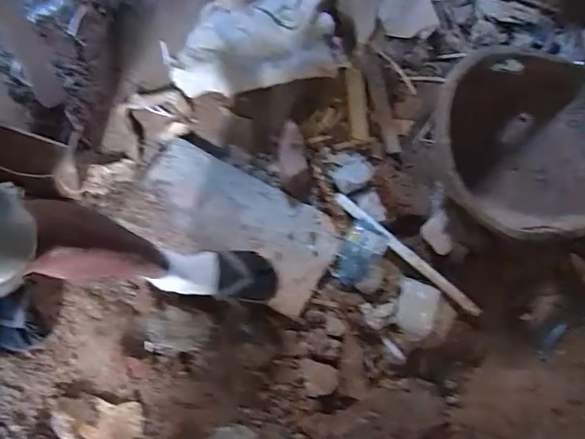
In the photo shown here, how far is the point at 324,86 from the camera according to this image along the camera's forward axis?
1033 millimetres

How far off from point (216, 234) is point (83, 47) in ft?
1.86

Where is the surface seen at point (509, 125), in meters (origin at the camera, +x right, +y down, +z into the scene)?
(0.495, -0.213, 0.999)

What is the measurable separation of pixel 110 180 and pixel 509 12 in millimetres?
1040

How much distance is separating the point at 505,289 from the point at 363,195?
1.235ft

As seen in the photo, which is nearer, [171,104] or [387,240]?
[387,240]

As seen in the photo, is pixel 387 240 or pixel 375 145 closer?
pixel 387 240

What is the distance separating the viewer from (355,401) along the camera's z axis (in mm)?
908

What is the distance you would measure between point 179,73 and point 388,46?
49.6 cm

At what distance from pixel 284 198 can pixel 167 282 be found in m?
0.34

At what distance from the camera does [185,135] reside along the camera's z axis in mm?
1070

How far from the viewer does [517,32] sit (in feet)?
3.48

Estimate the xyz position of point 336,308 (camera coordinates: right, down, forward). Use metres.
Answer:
(0.100, 0.197, 0.984)

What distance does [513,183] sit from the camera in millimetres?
967

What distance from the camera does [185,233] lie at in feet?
3.36

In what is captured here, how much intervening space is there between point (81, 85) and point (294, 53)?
525mm

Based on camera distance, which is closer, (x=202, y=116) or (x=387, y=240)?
(x=387, y=240)

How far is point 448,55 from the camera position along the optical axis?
1.05 m

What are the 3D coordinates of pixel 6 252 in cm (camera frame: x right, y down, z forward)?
(-29.3, 3.4, 47.3)

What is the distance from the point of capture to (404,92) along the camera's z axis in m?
1.05

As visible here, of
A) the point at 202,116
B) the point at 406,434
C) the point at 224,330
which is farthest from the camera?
the point at 202,116

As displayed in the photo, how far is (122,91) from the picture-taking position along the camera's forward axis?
3.594 feet

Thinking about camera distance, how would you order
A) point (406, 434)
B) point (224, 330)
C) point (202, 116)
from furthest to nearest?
point (202, 116), point (224, 330), point (406, 434)
